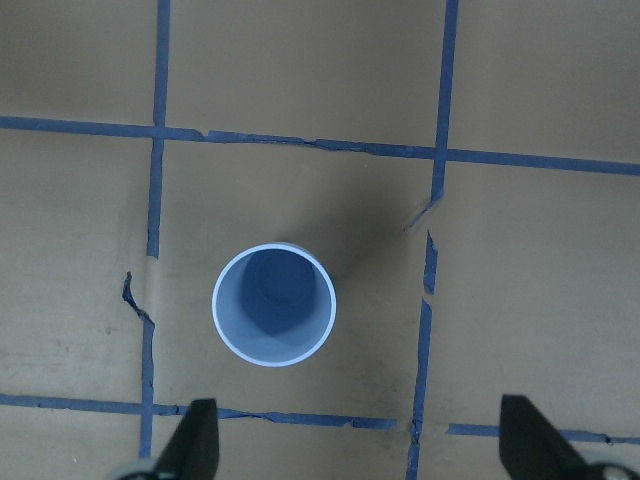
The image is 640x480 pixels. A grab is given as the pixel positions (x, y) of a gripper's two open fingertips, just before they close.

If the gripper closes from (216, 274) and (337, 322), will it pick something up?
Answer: Yes

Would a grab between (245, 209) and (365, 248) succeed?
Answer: No

